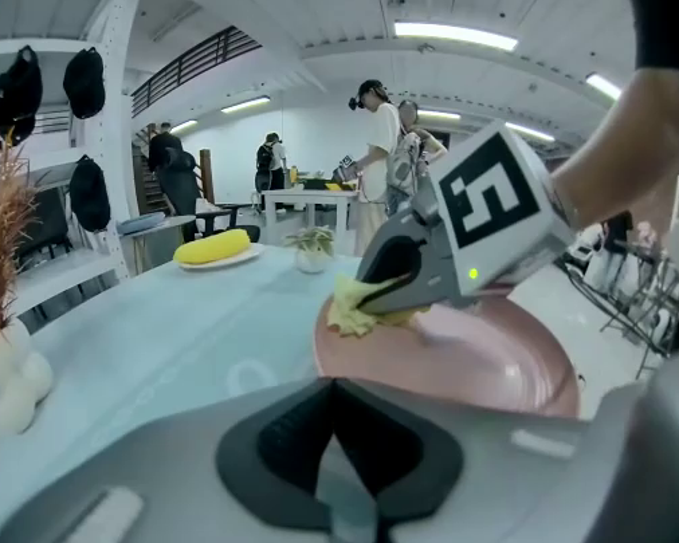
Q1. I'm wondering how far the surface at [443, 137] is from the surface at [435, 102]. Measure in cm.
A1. About 79.9 cm apart.

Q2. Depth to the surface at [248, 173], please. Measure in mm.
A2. Roughly 4098 mm from the viewpoint.

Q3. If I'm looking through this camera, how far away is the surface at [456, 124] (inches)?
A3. The surface at [456, 124] sits about 143.5 in away.

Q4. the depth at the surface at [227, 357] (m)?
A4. About 0.167 m from the camera.

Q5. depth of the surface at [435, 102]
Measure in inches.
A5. Looks like 133.2 in.

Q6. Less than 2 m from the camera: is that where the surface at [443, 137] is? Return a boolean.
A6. false

